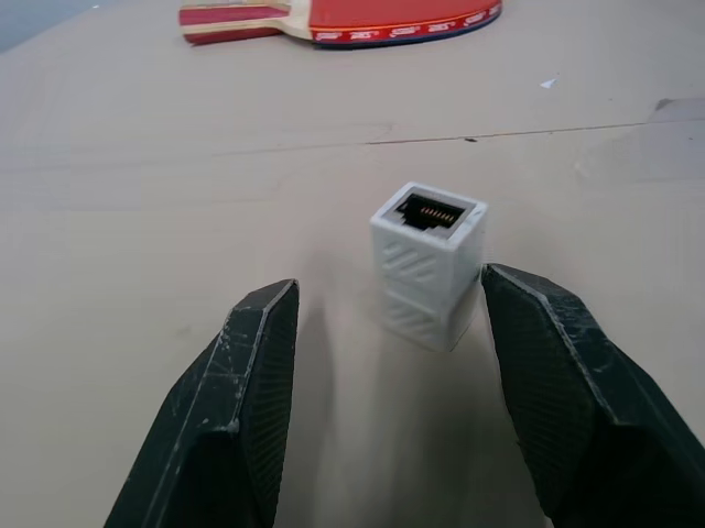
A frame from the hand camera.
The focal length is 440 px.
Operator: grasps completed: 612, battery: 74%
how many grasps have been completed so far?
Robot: 612 grasps have been completed.
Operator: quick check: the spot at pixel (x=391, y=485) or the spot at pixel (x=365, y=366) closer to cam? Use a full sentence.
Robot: Between the spot at pixel (x=391, y=485) and the spot at pixel (x=365, y=366), the one more in the foreground is the spot at pixel (x=391, y=485).
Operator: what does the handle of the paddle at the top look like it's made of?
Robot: it looks like it's made of wood, with pale and reddish parts.
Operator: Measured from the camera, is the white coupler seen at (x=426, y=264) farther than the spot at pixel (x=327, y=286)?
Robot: No
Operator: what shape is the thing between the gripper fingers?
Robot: it's a small rectangular box shape with a square-ish opening on top.
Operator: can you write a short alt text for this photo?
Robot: a robot gripper reaches around a small white network coupler on a pale tabletop, with a red table tennis paddle behind it.
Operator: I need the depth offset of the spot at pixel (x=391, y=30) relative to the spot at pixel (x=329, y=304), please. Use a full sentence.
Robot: The distance from the camera to the spot at pixel (x=391, y=30) exceeds that to the spot at pixel (x=329, y=304) by 14.6 cm.
